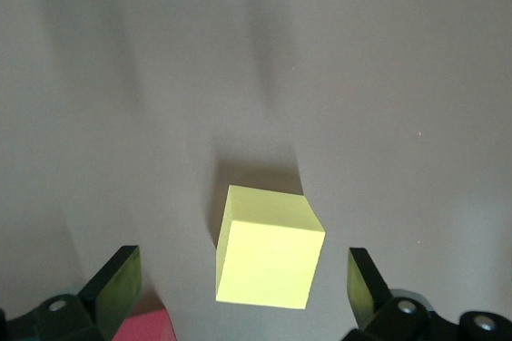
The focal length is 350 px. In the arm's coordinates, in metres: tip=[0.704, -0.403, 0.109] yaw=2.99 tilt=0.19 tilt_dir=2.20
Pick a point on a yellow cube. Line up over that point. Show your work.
Yellow cube: at (272, 234)
Where the gripper would land: (235, 205)
Error right in the picture ≈ 0.022 m
Error up in the picture ≈ -0.015 m
Picture right, in the arm's axes = (cos(yaw), sin(yaw)) = (cos(2.99), sin(2.99)) = (-0.989, 0.151)
Picture up, in the arm's axes = (-sin(yaw), cos(yaw)) = (-0.151, -0.989)
Move = error right × picture right + error up × picture up = 0.022 × (-0.989, 0.151) + (-0.015) × (-0.151, -0.989) = (-0.019, 0.018) m
New position = tip + move = (0.704, -0.403) + (-0.019, 0.018) = (0.685, -0.385) m
Distance to move = √((-0.019)² + 0.018²) = 0.026 m
Already lined up (within 0.02 m)? 0.026 ≥ 0.02, so no
